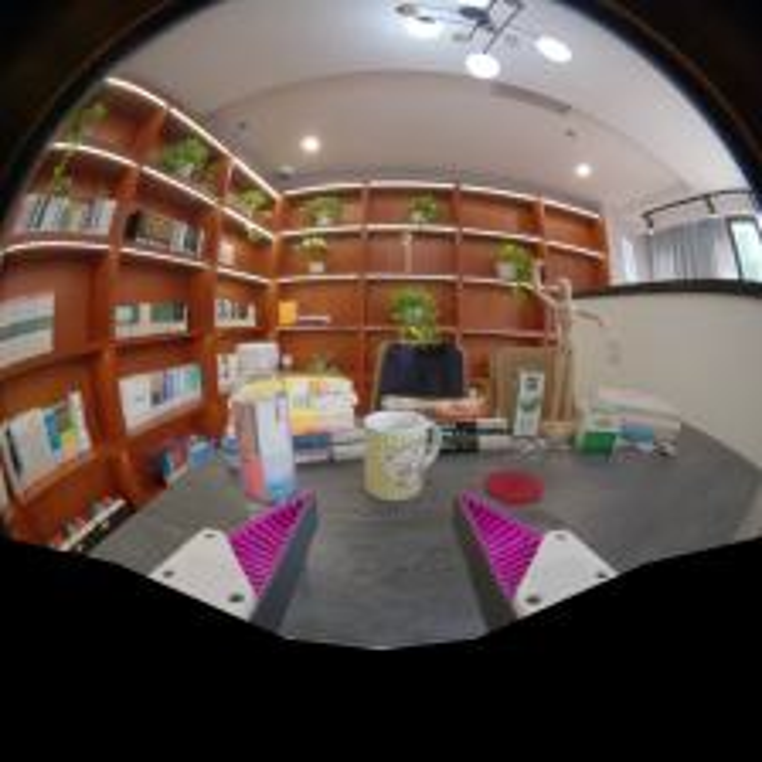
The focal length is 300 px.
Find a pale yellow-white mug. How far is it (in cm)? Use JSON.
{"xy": [399, 454], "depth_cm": 33.8}
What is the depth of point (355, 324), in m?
2.695
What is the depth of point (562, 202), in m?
2.116
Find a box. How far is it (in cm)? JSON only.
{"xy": [528, 403], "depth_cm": 54.0}
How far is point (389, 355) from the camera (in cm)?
119.8
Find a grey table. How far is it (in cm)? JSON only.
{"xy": [375, 562], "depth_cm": 23.9}
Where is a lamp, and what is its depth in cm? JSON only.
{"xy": [566, 318], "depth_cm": 49.9}
